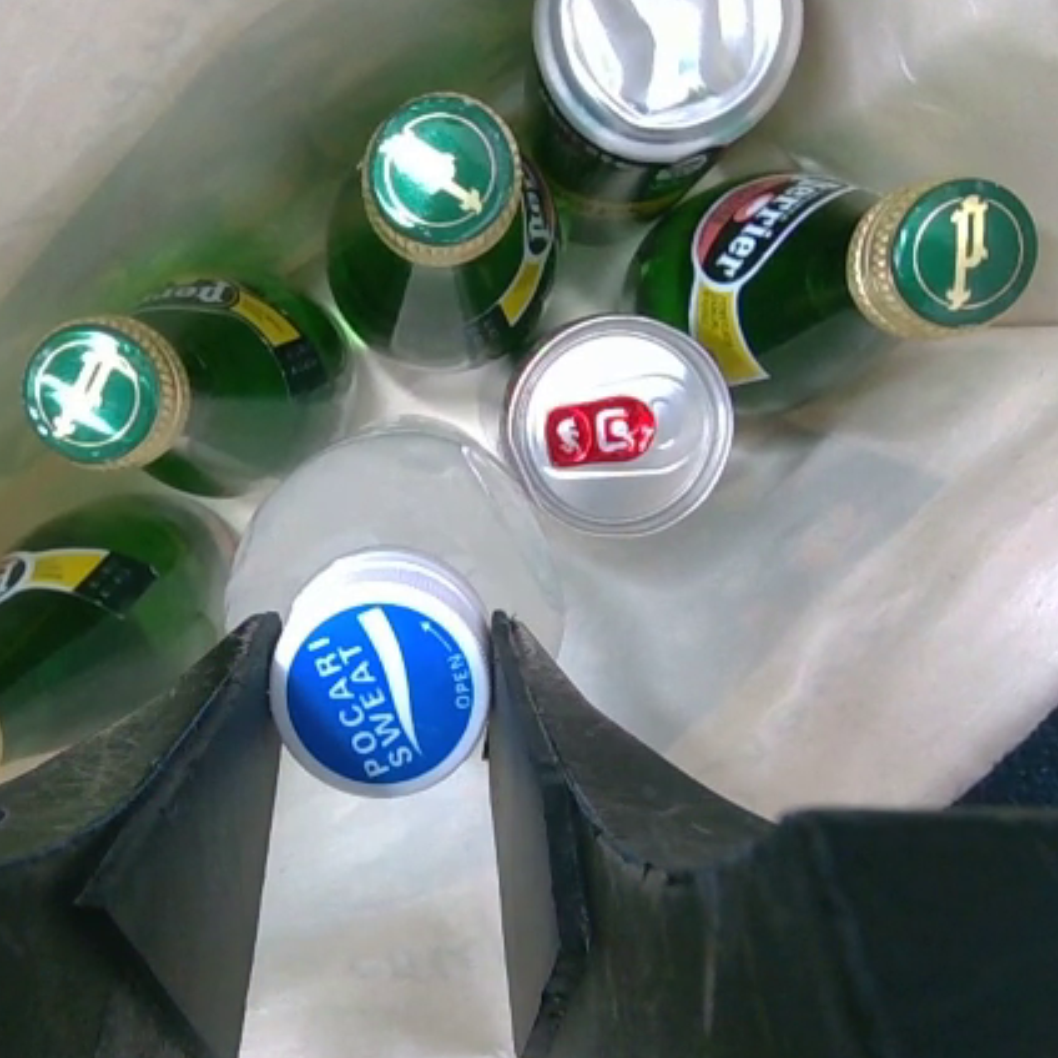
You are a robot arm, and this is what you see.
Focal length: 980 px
the Perrier bottle at (x=213, y=385)/the translucent Pocari Sweat bottle at (x=385, y=552) farther from lens: Perrier bottle
the red-marked can at (x=617, y=402) grip opening (m): 0.05
